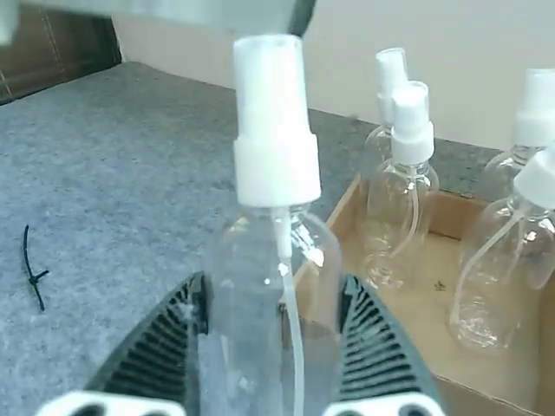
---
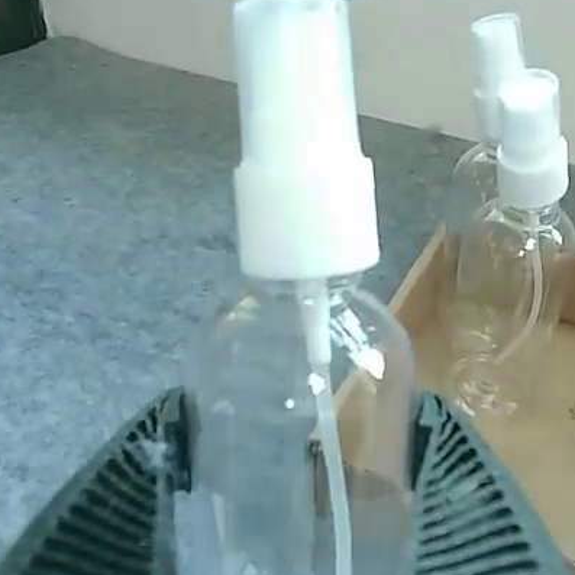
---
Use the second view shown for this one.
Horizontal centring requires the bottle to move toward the left.
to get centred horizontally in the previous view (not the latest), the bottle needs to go left.
